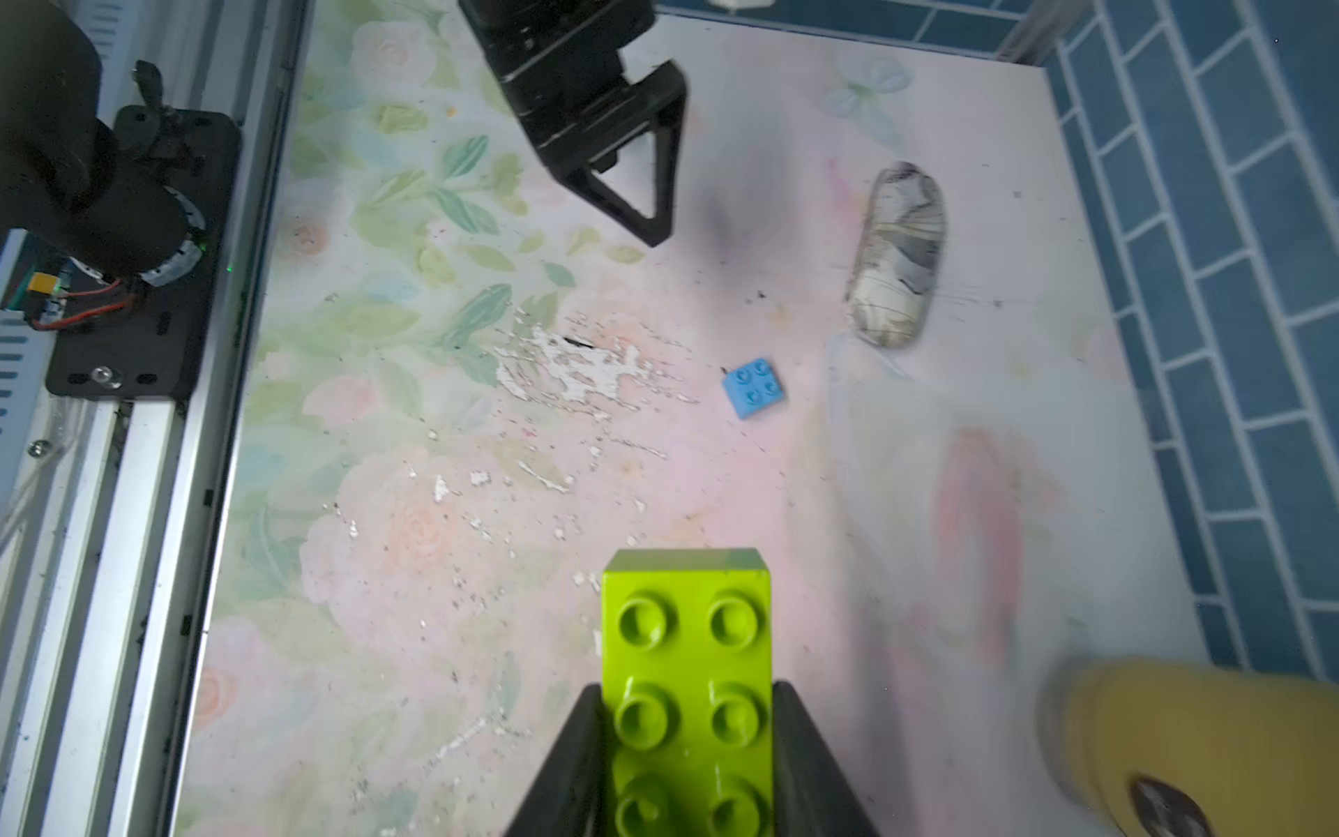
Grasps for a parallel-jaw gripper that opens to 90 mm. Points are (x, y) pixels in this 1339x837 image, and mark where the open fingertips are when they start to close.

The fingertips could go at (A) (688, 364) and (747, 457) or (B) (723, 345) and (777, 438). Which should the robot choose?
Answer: B

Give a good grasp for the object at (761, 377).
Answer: [[717, 407], [779, 377]]

